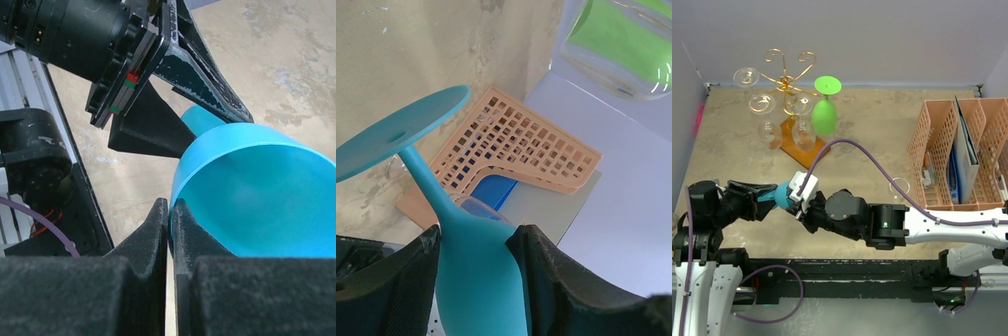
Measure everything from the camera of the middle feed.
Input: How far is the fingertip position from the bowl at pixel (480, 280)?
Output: 28 mm
